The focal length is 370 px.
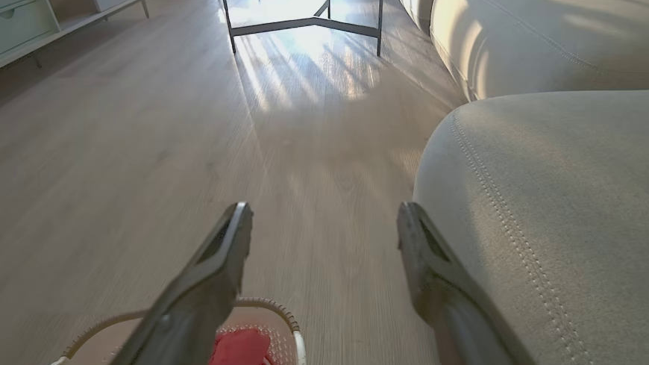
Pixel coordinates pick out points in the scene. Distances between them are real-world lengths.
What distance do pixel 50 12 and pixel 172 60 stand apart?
60.1 centimetres

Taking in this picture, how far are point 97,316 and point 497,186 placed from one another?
2.257ft

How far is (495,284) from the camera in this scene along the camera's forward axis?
31.7 cm

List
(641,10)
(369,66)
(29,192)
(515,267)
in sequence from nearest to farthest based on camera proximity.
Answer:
(515,267) → (641,10) → (29,192) → (369,66)

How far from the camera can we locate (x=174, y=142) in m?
1.139

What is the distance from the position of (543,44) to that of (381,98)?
0.606 m

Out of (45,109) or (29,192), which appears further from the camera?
(45,109)

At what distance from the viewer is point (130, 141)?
1158mm

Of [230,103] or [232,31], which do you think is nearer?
[230,103]

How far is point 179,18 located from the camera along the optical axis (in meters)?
2.474

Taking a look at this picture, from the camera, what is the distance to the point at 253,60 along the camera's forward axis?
169.1 centimetres

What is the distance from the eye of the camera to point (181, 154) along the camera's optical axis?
1.078 meters

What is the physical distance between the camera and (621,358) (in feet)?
0.731

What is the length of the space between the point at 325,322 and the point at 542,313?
0.413 metres

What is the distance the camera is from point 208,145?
3.616 ft

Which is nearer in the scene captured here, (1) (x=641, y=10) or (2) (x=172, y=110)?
(1) (x=641, y=10)

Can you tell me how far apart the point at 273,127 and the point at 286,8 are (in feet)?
5.363

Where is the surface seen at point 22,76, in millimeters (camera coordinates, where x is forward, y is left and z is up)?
(1749, 1511, 527)

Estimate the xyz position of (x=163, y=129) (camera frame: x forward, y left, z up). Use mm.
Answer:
(1209, 538, 178)

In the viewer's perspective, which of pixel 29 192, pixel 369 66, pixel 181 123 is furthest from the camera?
pixel 369 66

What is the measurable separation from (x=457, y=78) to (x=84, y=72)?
5.623 feet

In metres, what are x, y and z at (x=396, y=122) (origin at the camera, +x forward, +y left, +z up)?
(1.140, -0.225, 0.190)

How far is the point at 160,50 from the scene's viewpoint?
6.314 feet
